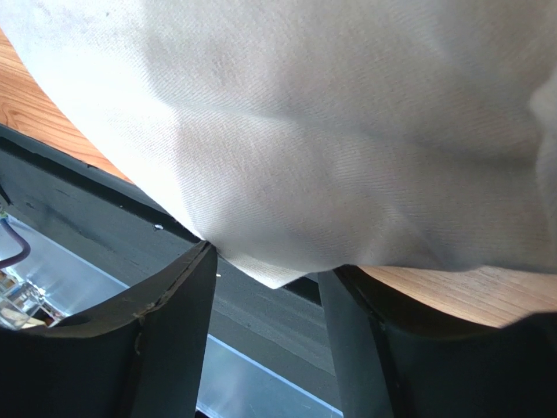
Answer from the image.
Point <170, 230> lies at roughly 0.213 metres from the camera.
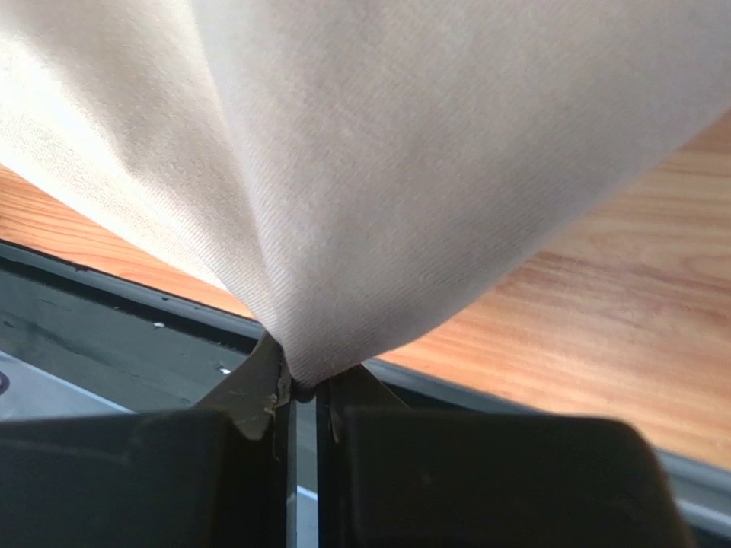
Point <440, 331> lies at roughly 0.174 metres from the camera.
